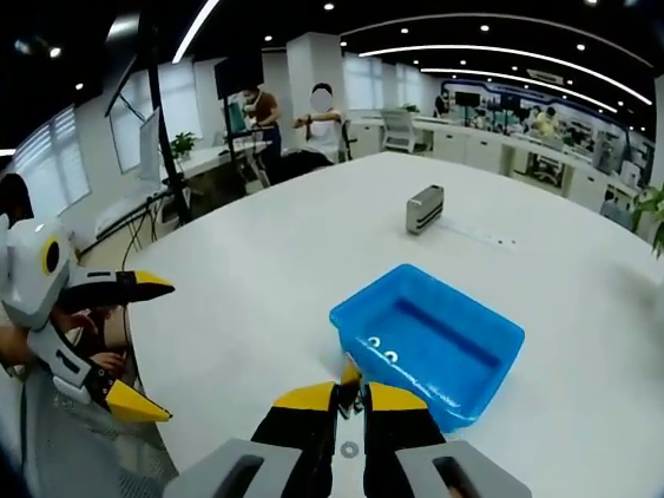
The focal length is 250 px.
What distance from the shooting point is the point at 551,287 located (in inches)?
11.03

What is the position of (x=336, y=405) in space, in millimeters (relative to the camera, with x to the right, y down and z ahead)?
(1, 61, 84)

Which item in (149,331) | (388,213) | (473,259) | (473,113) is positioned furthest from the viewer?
(473,113)

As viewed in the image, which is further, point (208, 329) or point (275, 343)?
point (208, 329)

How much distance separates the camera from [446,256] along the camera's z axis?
37.9cm

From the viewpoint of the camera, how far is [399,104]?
4983 mm

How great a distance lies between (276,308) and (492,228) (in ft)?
1.460

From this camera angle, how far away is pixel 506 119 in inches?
129.04

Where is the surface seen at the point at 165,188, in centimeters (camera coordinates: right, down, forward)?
(-48.2, -18.0, 59.0)

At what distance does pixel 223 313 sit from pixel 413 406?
1.019 feet

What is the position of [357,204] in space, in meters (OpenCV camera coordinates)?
(0.061, -0.105, 0.584)

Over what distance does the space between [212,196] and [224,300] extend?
7.627 ft

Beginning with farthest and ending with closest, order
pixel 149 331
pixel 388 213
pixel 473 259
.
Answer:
pixel 388 213 > pixel 473 259 > pixel 149 331

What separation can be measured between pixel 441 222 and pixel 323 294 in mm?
302

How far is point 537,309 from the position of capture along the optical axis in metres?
0.253

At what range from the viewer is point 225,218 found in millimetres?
608

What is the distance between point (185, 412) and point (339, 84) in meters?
4.049

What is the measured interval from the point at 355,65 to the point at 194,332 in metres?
5.460

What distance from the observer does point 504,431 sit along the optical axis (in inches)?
5.58

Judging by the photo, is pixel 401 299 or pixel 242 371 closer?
pixel 242 371

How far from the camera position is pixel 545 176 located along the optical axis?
113.37 inches

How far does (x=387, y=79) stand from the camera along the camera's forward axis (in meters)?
4.558
